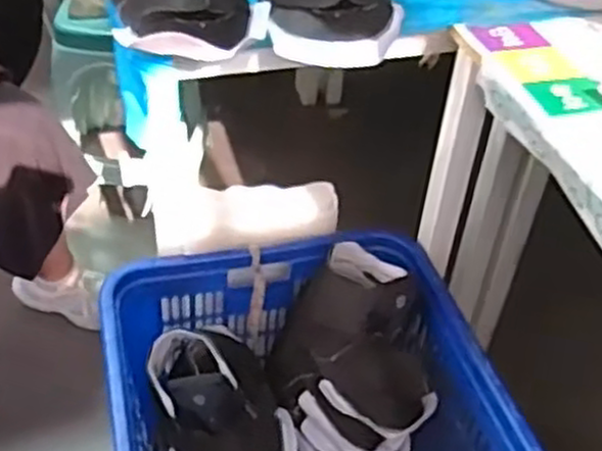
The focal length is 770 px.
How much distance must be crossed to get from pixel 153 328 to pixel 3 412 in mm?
508

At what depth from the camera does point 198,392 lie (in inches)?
41.84

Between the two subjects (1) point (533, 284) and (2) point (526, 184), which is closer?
(2) point (526, 184)

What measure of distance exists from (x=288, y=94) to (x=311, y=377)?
123.6 cm

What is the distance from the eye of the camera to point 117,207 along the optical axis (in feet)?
6.089

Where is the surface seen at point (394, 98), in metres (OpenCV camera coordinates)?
(0.252, -0.362, 2.224)

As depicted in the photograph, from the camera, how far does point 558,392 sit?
62.09 inches

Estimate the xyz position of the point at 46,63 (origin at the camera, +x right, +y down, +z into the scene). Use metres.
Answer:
(-0.572, -0.363, 1.655)

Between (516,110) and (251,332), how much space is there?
0.583 metres

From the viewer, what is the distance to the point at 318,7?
943 millimetres

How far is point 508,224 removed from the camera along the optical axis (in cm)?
137.0

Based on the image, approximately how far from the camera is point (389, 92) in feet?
7.293

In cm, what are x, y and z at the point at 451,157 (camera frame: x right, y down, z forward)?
(20.4, -9.6, 111.1)

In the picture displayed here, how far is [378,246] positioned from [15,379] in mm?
795

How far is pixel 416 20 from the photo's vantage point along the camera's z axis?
1.033 meters

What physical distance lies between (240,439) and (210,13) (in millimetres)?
592

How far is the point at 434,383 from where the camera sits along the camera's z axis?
119.0 centimetres

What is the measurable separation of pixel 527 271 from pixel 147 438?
85.4cm

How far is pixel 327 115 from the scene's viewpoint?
2253 mm
